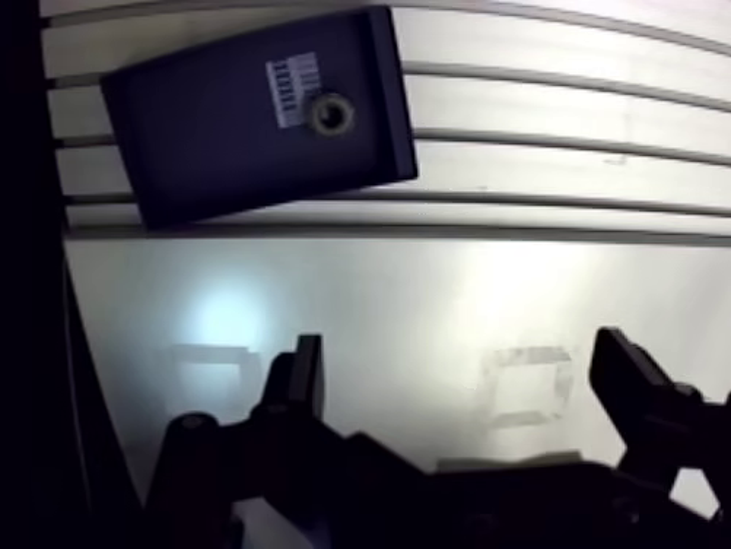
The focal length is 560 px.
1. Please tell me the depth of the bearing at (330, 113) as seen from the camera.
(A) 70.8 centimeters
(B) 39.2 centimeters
B
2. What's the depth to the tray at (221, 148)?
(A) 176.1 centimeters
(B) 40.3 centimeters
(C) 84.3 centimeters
B
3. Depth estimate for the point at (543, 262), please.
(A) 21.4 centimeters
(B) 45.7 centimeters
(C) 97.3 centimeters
B
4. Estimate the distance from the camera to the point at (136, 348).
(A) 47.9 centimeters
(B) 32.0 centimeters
A
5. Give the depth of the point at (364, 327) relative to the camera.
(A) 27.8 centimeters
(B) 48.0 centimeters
B
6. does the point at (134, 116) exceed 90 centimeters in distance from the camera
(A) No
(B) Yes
A
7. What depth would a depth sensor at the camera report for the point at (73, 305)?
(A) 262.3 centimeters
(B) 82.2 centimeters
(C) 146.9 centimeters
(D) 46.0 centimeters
D
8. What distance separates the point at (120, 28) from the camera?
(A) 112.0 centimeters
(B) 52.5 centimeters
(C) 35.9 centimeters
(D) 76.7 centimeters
C
